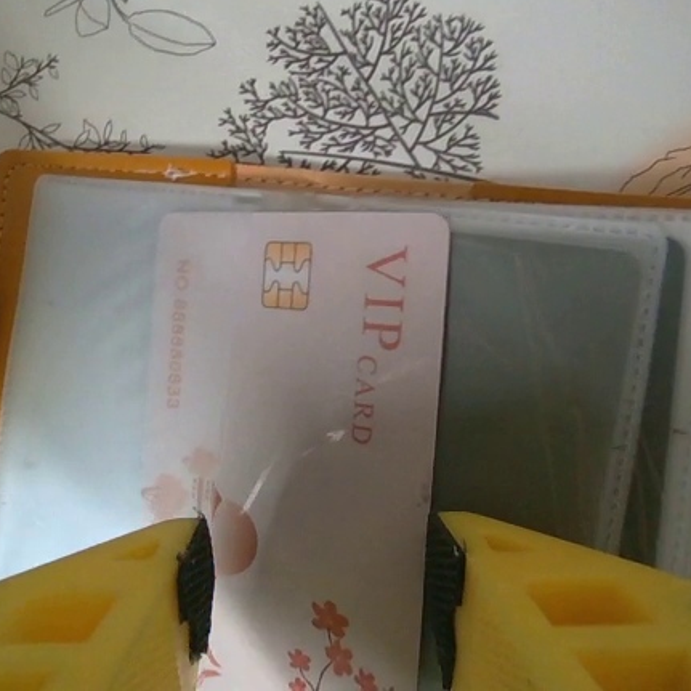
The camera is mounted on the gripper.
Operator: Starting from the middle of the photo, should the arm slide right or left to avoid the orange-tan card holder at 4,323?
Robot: right
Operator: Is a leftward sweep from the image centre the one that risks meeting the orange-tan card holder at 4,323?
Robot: yes
